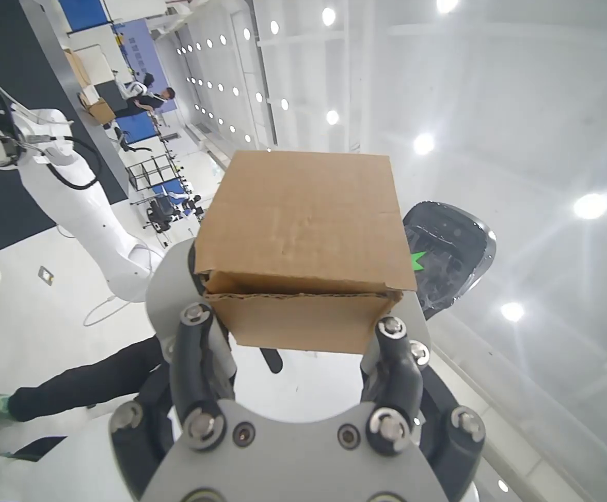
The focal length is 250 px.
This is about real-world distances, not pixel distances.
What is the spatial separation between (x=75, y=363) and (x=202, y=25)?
8.938 m

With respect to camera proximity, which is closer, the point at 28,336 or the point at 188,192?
the point at 28,336

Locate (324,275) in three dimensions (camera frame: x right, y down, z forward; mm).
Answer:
(7, 8, 82)

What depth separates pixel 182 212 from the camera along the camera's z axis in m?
6.652

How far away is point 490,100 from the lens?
3.695 m

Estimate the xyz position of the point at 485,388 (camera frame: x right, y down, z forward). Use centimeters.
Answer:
(367.0, 274.3, 472.8)

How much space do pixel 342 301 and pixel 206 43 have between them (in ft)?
31.549

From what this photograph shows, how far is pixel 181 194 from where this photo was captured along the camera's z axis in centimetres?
644.1

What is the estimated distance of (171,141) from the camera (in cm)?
704.6

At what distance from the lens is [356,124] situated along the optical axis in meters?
5.855

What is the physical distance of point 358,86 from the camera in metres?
5.421

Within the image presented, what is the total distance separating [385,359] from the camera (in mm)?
82

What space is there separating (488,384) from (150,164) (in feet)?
30.039

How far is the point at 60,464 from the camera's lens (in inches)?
11.94

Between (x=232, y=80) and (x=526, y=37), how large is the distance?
6.956 meters

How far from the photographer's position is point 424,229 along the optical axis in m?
0.437

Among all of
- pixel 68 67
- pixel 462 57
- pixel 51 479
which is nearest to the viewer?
pixel 51 479

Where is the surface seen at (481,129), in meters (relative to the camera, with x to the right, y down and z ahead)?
(2.836, -1.933, 3.922)

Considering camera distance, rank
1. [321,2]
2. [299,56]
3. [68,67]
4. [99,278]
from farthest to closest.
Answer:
[299,56] → [321,2] → [99,278] → [68,67]

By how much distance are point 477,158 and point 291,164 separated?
514.7 cm

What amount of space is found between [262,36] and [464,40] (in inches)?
194.95

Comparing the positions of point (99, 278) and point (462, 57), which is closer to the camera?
point (99, 278)
